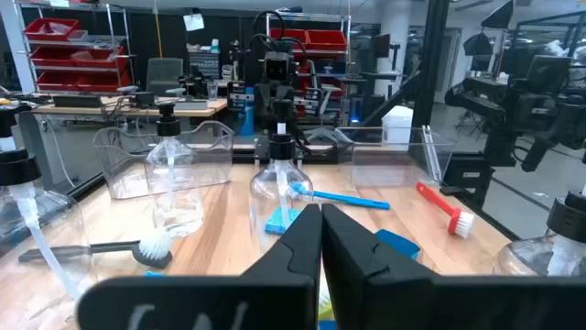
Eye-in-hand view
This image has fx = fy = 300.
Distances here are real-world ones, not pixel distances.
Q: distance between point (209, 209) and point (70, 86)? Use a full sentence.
Point (209, 209) and point (70, 86) sit about 5.01m from each other.
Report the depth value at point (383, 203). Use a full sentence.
Point (383, 203) lies at roughly 0.55m from the camera.
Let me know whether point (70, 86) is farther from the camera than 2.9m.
Yes.
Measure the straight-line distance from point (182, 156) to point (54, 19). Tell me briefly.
Straight-line distance, point (182, 156) to point (54, 19): 5.27m.
